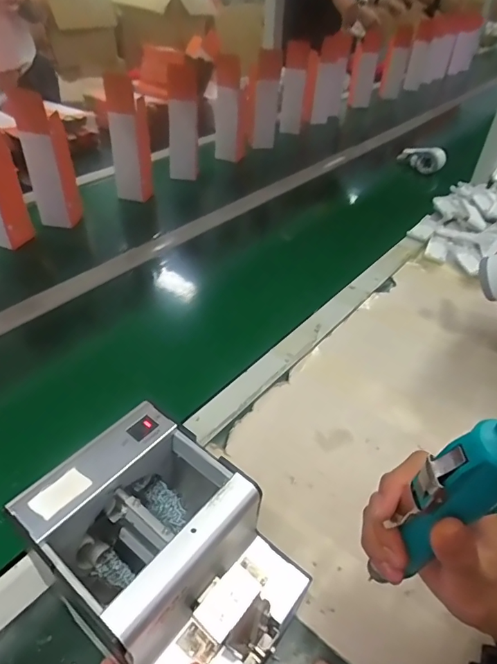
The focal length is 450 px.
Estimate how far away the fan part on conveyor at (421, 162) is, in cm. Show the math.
Endpoints: (396, 159), (446, 157)
Physical size ≈ 14.0 cm
Size in pixels = sqrt((446 - 396)^2 + (159 - 157)^2) = 50 px
Depth = focal length * physical size / size in pixels = 450 * 14.0 / 50 = 126.0 cm
